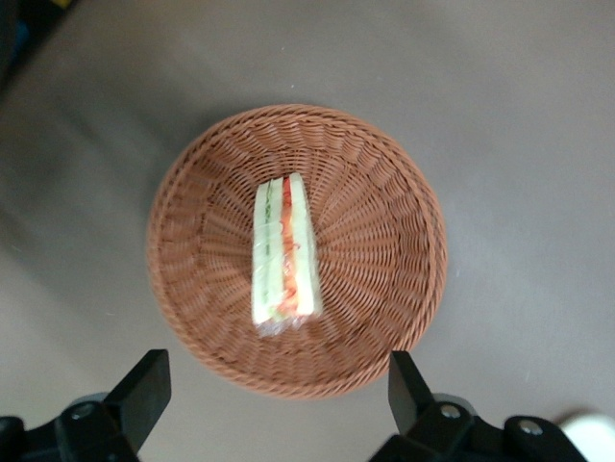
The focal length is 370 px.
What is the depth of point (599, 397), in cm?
41.8
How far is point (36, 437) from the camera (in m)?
0.101
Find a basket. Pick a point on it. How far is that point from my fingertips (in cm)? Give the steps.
Where the fingertips would meet: pixel (282, 355), depth: about 16.3 cm
Basket: pixel (370, 250), depth: about 39.1 cm
Forward = object depth - fingertip depth = 39.1 - 16.3 = 22.8 cm
Right of the fingertips: about 7.5 cm
Down from the fingertips: about -3.7 cm
Distance = sqrt(forward^2 + right^2 + down^2) = sqrt(22.8^2 + 7.5^2 + (-3.7)^2) = 24.3 cm
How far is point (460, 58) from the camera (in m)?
0.369
